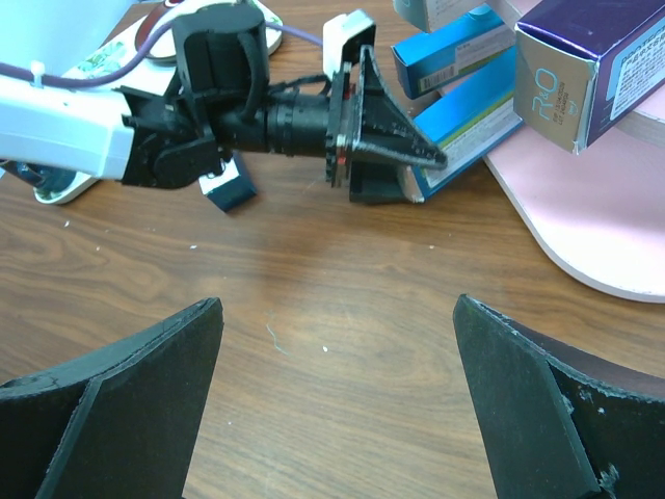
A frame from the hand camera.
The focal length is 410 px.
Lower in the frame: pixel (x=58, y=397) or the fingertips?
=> pixel (x=58, y=397)
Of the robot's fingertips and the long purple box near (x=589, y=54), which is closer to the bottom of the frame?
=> the robot's fingertips
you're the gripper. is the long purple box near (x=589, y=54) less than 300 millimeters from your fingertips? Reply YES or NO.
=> YES
